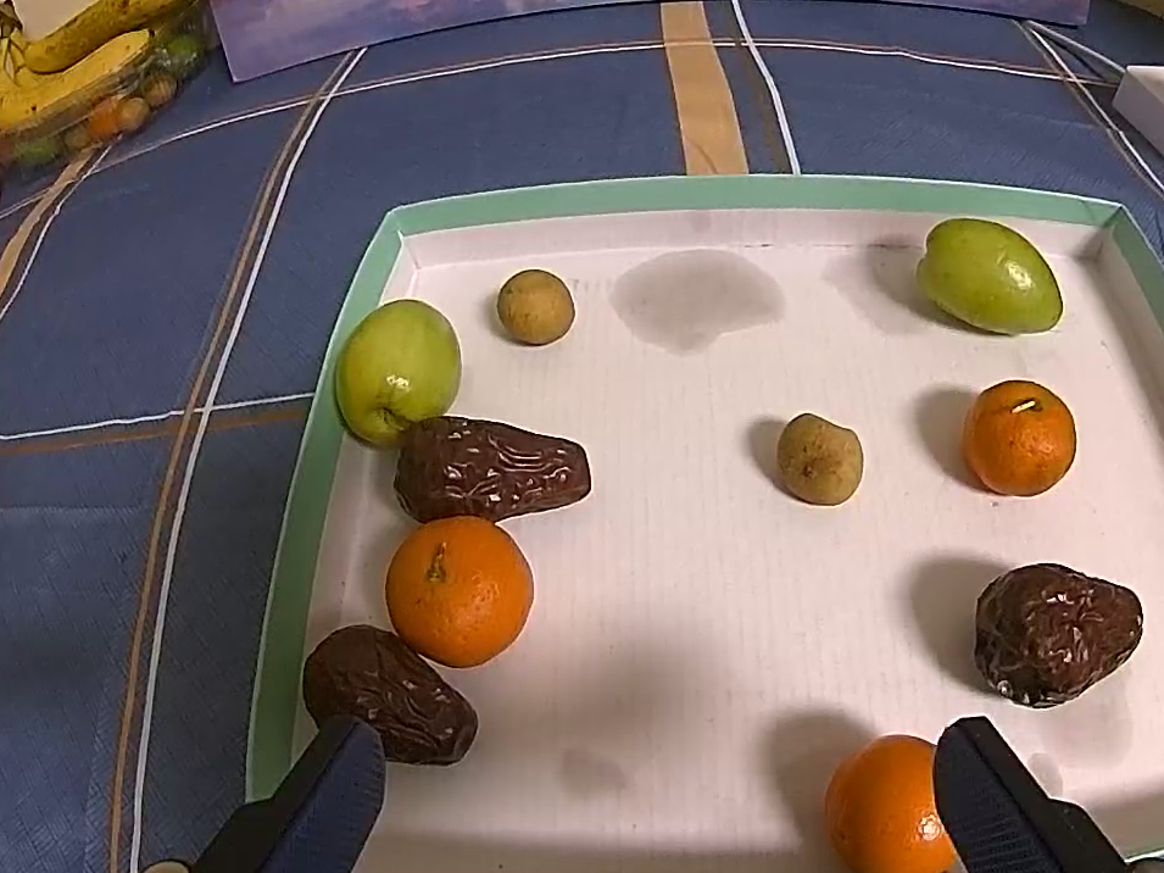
Looking at the green apple and the small brown longan, the one that is larger in real life is the green apple.
Moving the green mango over to the date requires a horizontal shift in the frame to the left.
To reach the green mango, the orange near column 460, row 589 would have to move horizontally in the image, toward the right.
The photo shows the green mango, relative to the small brown longan, on the right.
